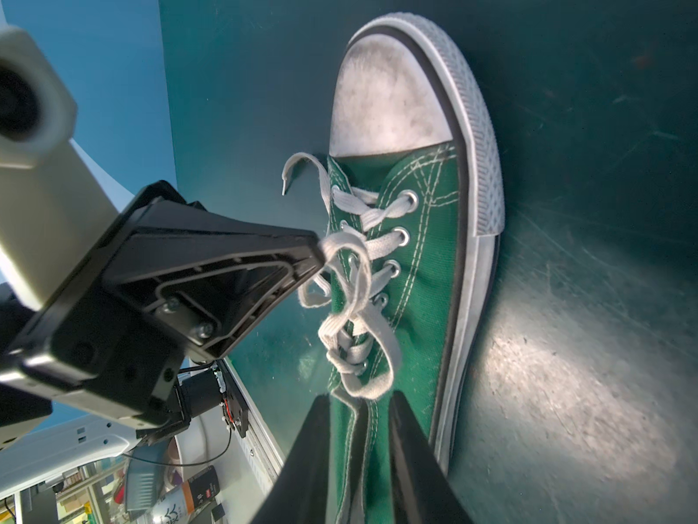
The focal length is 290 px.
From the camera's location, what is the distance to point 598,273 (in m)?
0.110

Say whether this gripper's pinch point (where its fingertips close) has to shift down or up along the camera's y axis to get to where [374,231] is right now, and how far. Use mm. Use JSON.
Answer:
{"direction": "up", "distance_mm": 58}

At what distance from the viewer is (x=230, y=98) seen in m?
0.331

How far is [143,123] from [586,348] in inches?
28.68

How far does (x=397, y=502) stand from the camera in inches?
3.26

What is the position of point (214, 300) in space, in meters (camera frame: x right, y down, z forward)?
(-0.059, 0.015, 0.132)

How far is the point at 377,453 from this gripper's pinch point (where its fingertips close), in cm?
9.4

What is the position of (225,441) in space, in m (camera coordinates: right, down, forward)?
(-0.265, 0.359, 0.672)

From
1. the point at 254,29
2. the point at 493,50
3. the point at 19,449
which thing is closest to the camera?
the point at 493,50

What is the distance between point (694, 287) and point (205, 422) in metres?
0.927

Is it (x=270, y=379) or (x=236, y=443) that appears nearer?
(x=270, y=379)

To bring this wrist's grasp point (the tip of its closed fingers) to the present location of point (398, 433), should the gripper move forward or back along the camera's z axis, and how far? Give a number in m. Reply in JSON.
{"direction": "back", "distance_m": 0.019}

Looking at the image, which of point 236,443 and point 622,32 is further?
point 236,443

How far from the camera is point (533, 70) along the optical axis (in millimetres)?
110

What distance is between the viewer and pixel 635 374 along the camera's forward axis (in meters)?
0.109

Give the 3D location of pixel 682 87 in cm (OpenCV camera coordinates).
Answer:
(10.0, -4.9, 8.4)

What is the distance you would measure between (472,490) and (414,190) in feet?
0.543

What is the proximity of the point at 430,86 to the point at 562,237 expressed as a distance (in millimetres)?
76

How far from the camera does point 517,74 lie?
0.114 meters

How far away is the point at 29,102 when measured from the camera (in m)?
0.088

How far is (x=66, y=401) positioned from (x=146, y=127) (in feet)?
2.044

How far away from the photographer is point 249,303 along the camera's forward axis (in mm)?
132

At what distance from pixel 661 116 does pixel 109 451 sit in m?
0.590

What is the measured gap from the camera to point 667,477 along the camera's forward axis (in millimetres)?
109

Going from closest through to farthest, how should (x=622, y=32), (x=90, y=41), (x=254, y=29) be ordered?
(x=622, y=32), (x=254, y=29), (x=90, y=41)

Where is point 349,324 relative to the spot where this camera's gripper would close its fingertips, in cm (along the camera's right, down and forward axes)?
(0.0, -1.5, 5.5)

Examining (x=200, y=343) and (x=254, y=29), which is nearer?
(x=200, y=343)
